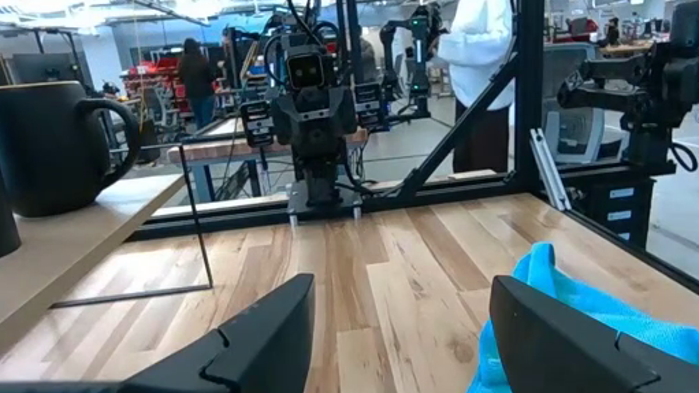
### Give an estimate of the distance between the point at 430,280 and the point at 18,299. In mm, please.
385

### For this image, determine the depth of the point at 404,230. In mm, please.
668

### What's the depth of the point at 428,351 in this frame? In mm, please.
387

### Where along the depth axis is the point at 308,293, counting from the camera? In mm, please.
93

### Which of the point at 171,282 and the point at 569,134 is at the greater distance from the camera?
point at 569,134

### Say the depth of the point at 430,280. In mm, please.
511

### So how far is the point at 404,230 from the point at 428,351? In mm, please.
294

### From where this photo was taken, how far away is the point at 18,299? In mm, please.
246

